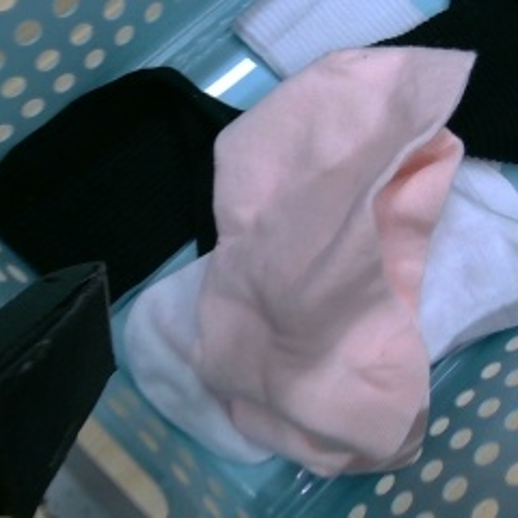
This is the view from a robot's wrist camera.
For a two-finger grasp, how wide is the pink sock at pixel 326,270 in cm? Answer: 7.3
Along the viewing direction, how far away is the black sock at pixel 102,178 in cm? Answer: 18.9
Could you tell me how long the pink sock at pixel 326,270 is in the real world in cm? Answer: 14.5
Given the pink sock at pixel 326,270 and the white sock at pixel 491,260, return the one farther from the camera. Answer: white sock
